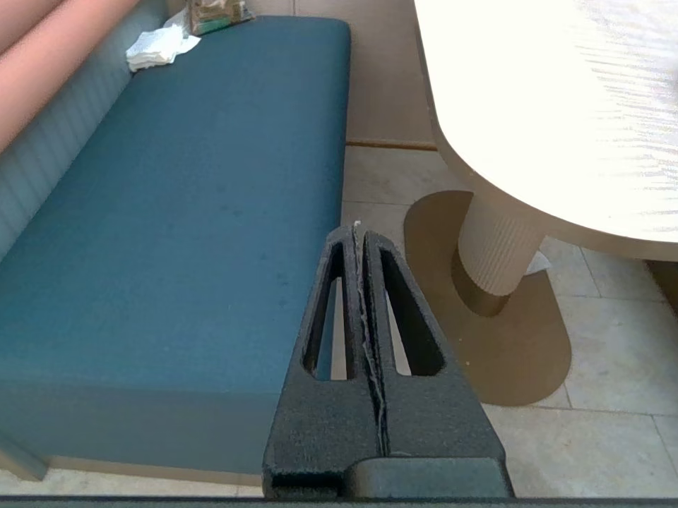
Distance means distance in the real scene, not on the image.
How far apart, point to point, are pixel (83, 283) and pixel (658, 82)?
80.1 centimeters.
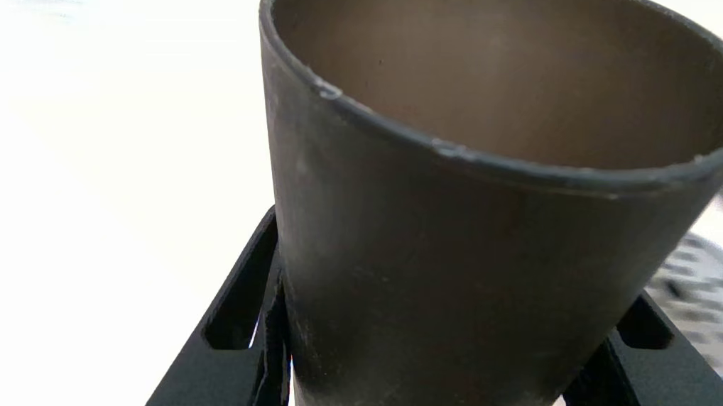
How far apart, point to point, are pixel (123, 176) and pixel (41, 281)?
10.0 centimeters.
